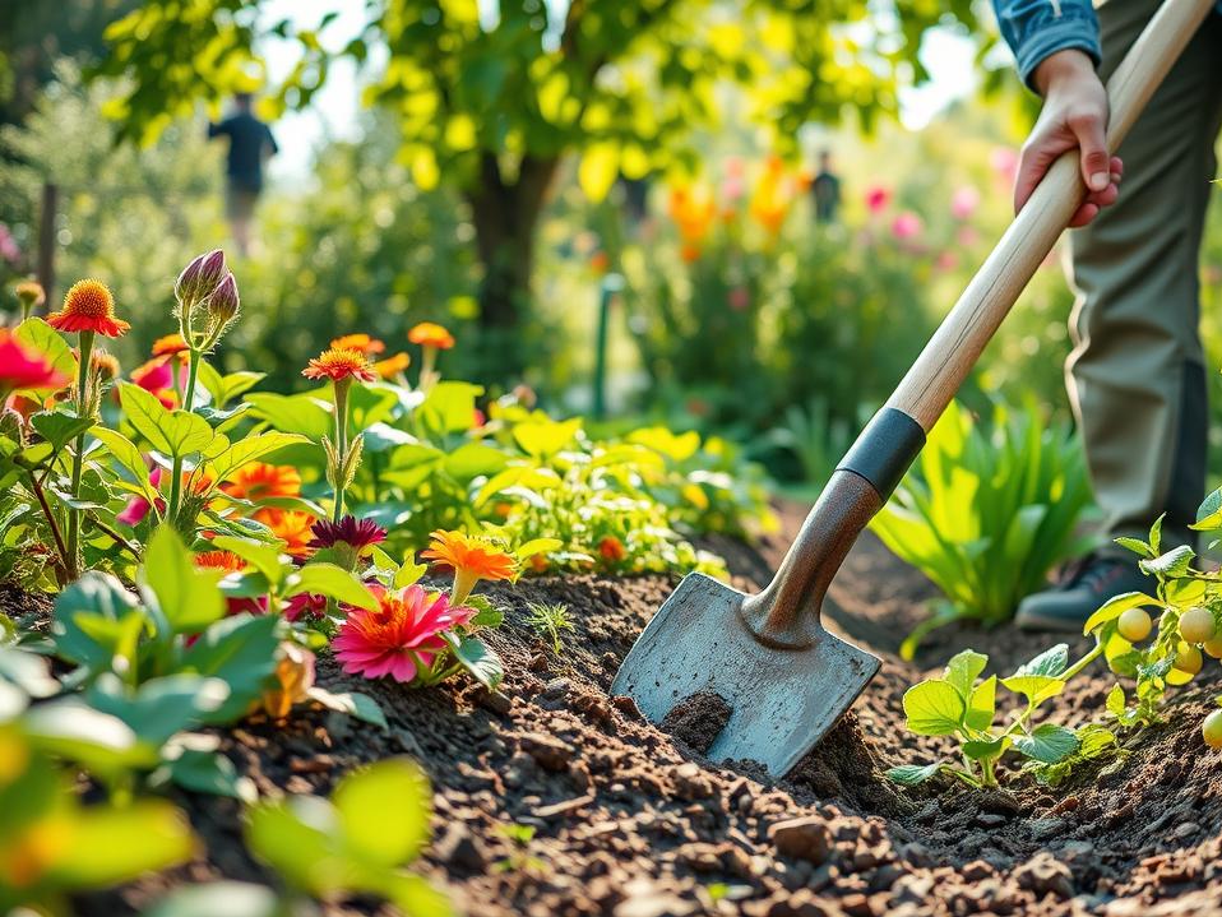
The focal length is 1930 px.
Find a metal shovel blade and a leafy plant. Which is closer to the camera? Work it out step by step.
Metal shovel blade: pixel (741, 676), depth ≈ 210.1 cm
Leafy plant: pixel (987, 513), depth ≈ 287.6 cm
Comparison: 210.1 < 287.6
Closer to the camera: metal shovel blade
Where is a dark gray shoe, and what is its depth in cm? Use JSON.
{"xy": [1082, 594], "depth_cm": 261.0}
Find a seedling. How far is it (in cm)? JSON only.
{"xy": [977, 712], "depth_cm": 204.0}
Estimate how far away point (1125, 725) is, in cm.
209.9
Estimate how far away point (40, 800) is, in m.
1.36
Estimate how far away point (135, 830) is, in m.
1.35
